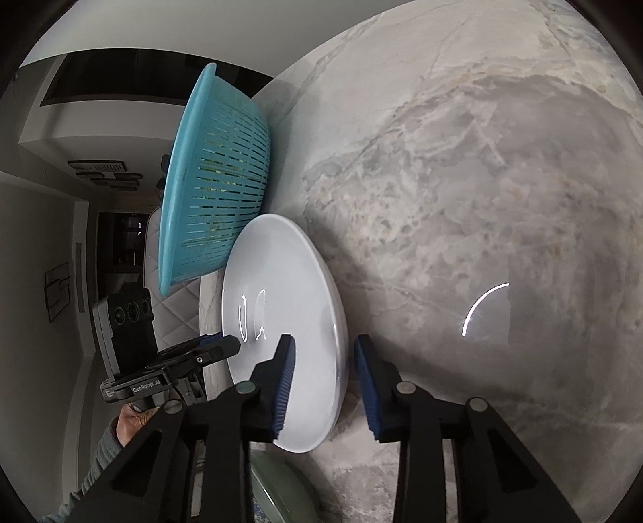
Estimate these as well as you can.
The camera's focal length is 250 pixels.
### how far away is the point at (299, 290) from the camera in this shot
16.3 centimetres

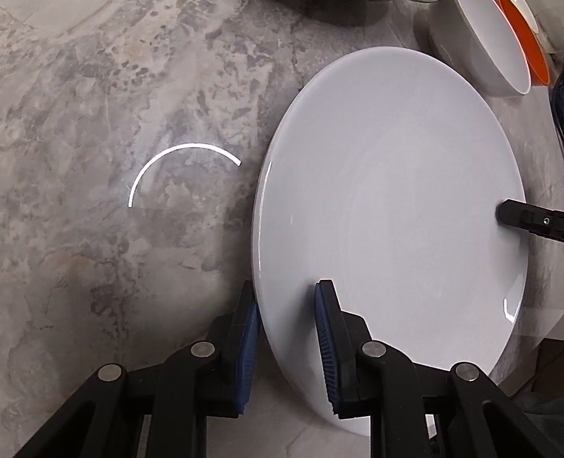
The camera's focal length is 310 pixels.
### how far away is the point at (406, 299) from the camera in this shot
15.9 centimetres

